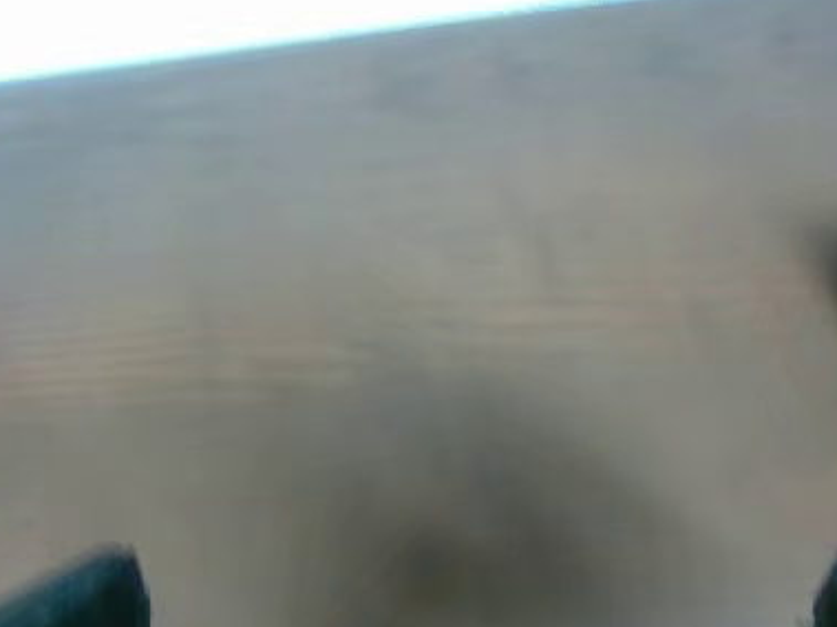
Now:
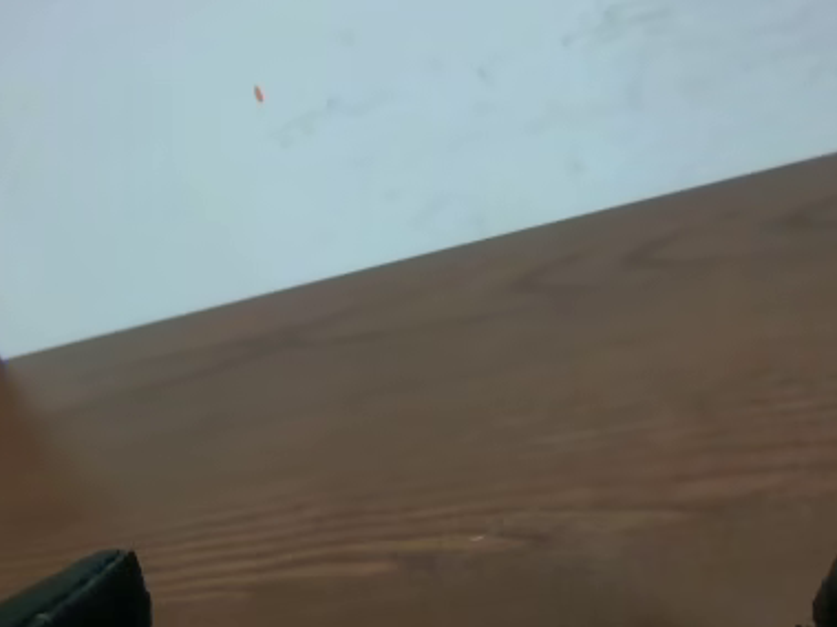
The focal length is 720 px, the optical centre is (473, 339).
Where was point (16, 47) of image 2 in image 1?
out of view
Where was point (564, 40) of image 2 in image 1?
out of view
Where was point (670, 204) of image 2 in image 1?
[536, 14]
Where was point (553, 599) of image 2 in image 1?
[406, 409]
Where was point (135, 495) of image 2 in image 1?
out of view
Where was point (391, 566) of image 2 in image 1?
[264, 376]
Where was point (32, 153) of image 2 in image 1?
out of view
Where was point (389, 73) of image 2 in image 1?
out of view
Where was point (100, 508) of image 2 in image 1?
out of view
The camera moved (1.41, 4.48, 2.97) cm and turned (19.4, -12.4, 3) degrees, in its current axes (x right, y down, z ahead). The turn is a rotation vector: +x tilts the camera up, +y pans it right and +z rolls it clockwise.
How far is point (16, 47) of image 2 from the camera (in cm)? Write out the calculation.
In image 1: out of view, so can't triangulate
Depth by eye ≈ 56.0 cm
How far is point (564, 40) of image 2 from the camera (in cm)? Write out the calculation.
In image 1: out of view, so can't triangulate
Depth by eye ≈ 54.2 cm
